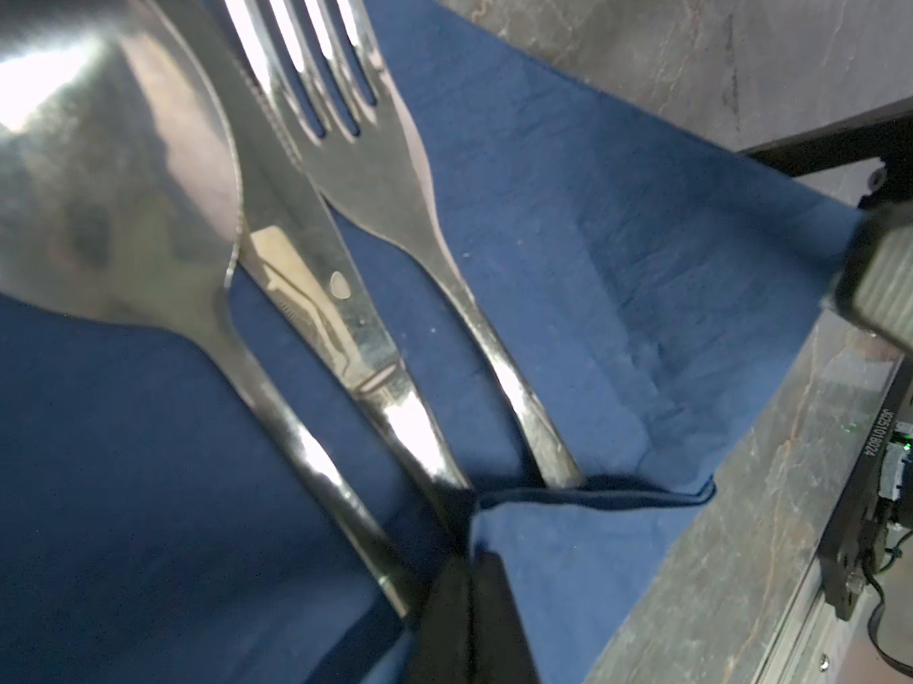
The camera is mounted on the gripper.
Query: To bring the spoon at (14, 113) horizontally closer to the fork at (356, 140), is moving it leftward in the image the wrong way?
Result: Yes.
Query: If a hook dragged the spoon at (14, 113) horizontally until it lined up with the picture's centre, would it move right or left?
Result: Right.
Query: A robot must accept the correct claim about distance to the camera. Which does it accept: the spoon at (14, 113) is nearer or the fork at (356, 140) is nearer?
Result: The spoon is nearer.
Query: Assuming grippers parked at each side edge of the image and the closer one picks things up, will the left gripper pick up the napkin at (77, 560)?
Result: Yes.
